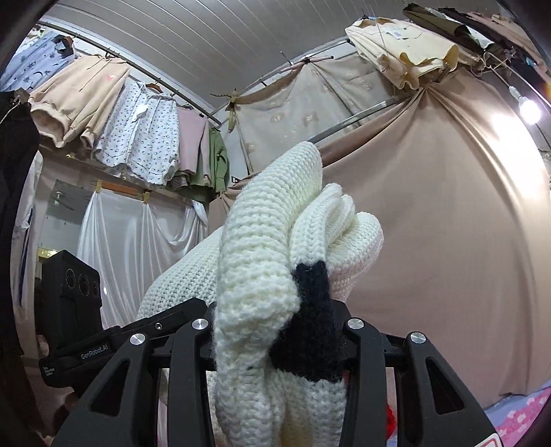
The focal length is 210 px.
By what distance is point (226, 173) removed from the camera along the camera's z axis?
137.5cm

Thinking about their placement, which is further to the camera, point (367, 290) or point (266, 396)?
point (367, 290)

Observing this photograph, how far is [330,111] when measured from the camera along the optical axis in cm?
87.2

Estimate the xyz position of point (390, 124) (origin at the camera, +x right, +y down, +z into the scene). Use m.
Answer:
(0.401, -0.387, 0.622)

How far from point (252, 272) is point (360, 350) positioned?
0.048 m

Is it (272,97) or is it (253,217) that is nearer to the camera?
(253,217)

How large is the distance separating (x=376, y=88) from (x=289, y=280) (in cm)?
103.1

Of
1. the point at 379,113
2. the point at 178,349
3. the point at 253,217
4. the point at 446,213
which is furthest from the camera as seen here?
the point at 379,113

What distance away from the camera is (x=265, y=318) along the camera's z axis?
0.066 meters

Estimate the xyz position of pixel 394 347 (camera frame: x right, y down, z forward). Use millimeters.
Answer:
(45, 46, 66)

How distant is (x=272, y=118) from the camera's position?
1.094 metres

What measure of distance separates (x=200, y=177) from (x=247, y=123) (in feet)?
1.490

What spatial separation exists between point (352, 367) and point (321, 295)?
3.1 centimetres

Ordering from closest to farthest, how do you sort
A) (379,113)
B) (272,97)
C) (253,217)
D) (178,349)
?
1. (178,349)
2. (253,217)
3. (379,113)
4. (272,97)

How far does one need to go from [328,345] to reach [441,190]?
667mm

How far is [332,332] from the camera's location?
0.070m

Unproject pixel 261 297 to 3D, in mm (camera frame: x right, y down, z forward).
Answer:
(-6, 22, 68)

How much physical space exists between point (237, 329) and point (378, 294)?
0.624 metres

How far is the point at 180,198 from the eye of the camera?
119.8cm

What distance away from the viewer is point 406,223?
0.567 meters

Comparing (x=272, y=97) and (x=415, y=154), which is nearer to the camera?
(x=415, y=154)

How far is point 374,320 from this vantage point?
56.8 centimetres

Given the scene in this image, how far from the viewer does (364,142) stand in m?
0.693
